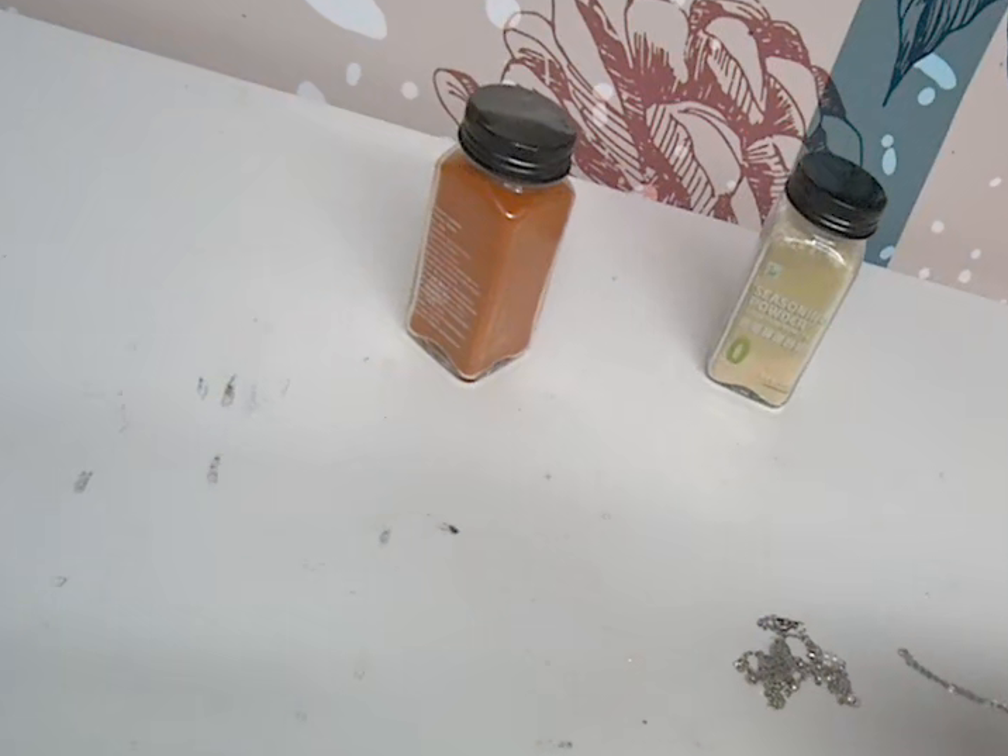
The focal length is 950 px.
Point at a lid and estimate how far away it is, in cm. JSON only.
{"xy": [520, 131], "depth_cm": 34.7}
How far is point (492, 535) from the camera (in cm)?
35.6
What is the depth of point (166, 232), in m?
0.41
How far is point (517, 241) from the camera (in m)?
0.36
